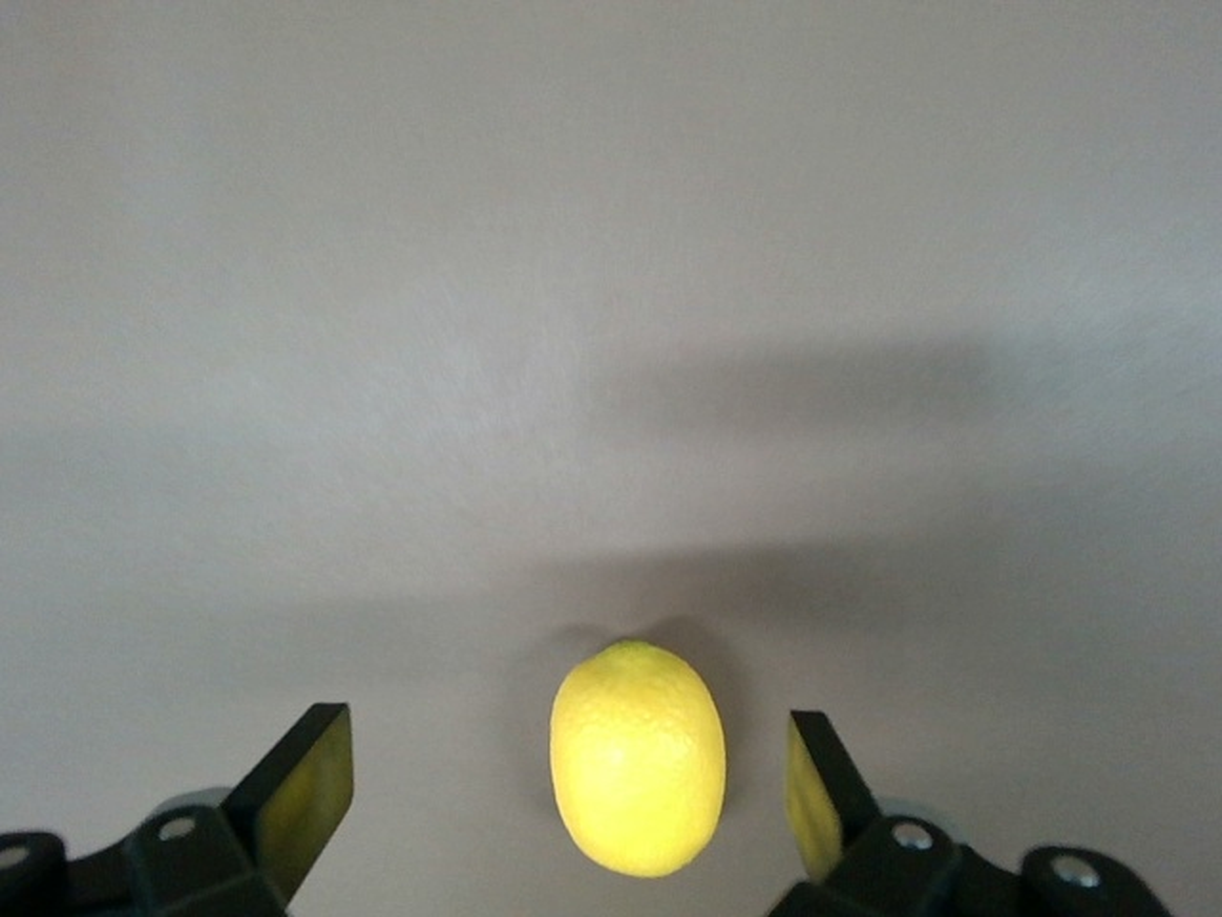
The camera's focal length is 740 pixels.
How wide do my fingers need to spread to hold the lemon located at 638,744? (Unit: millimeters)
57mm
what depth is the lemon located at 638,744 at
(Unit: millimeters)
229mm
